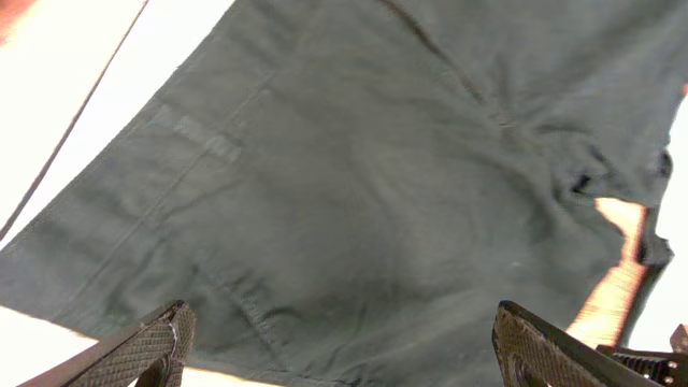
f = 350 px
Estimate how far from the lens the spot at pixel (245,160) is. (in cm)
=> Approx. 20.3 centimetres.
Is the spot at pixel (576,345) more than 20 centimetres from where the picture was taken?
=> Nope.
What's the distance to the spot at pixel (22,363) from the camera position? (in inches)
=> Approx. 7.0 inches.
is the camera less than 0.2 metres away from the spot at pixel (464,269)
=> Nope.
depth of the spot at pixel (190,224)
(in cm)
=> Approx. 19.7 centimetres.
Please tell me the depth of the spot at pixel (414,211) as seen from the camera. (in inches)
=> Approx. 10.6 inches.
